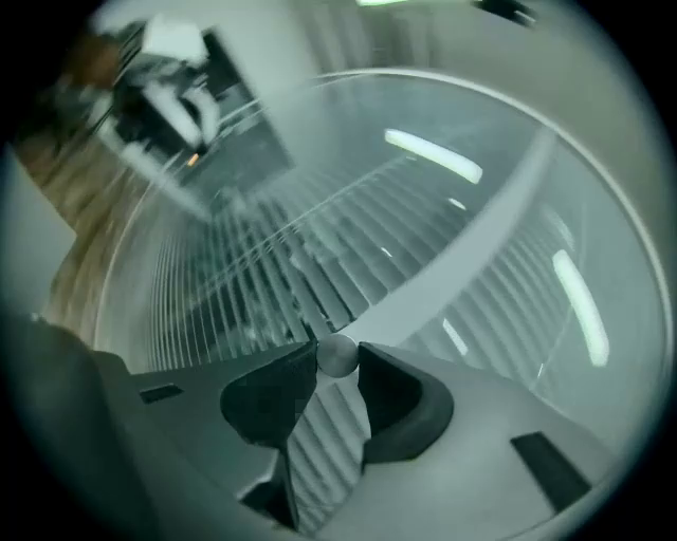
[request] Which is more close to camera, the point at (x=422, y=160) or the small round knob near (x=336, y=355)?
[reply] The small round knob near (x=336, y=355).
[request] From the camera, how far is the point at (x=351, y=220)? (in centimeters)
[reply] Around 30.5 centimeters.
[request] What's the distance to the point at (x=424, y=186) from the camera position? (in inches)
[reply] Around 12.2 inches.
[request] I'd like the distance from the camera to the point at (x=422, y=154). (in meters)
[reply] Around 0.363 meters.
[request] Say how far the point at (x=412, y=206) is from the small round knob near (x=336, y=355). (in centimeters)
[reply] Around 30.8 centimeters.
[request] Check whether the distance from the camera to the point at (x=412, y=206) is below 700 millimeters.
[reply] Yes.
